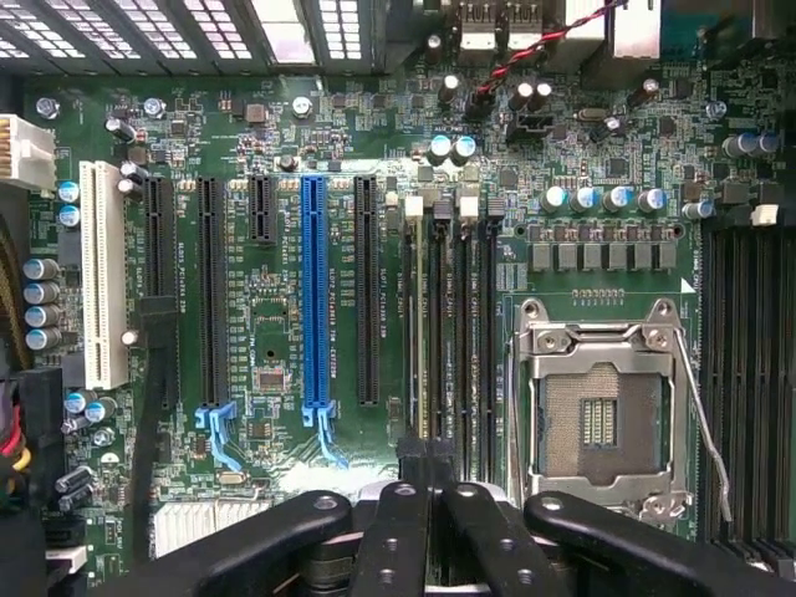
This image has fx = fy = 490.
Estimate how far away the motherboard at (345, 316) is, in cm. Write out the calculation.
Real size ≈ 26.8 cm
Endpoints: (37, 332), (699, 299)
Apparent size = √((699 - 37)² + (332 - 299)²) = 663 px
Depth = focal length · real size / apparent size = 490 · 26.8 / 663 = 19.8 cm
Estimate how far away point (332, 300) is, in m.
0.200
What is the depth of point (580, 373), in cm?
20.1
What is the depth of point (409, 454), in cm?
13.9
